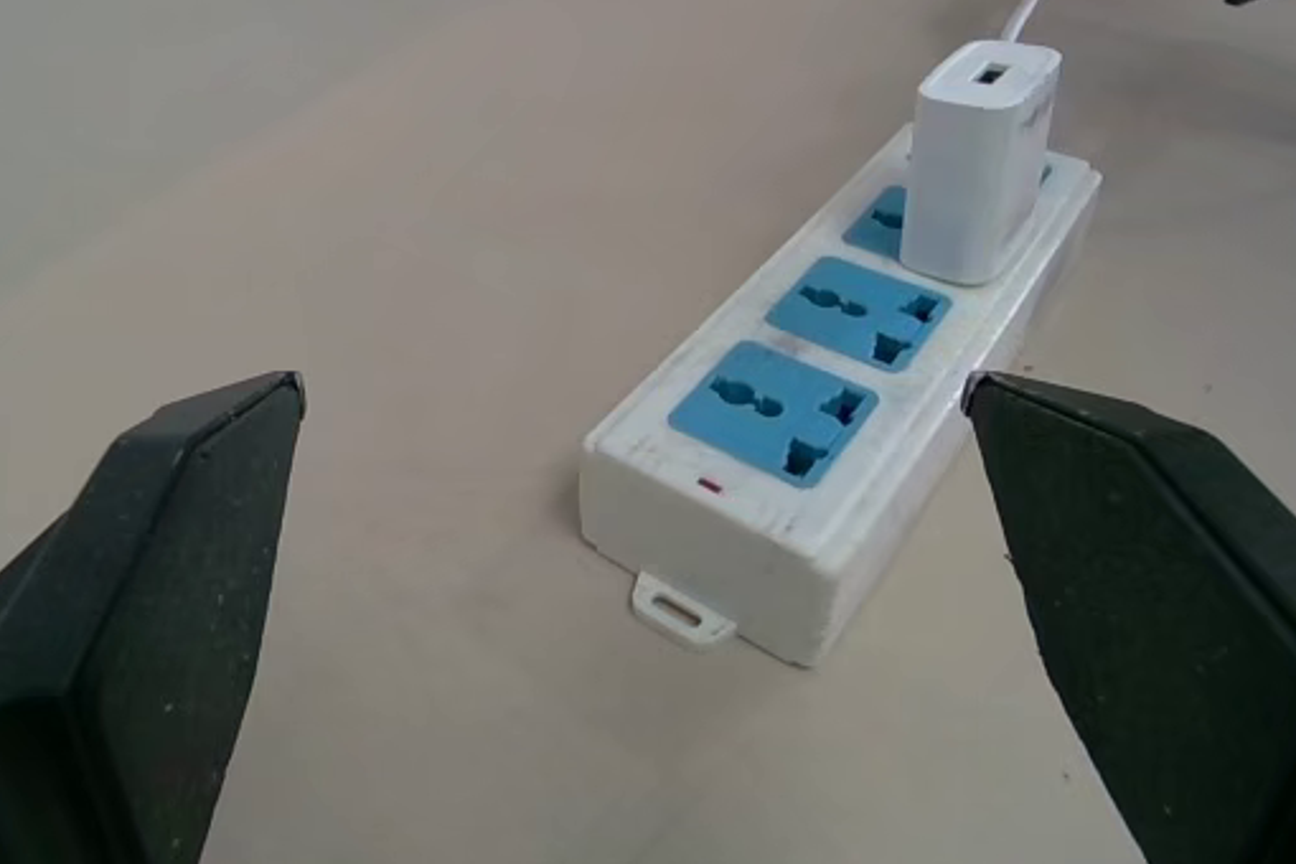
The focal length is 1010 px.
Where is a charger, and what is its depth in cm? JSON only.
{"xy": [989, 95], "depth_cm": 21.0}
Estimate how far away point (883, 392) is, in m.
0.203
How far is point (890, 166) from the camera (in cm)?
27.3
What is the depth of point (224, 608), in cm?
7.9
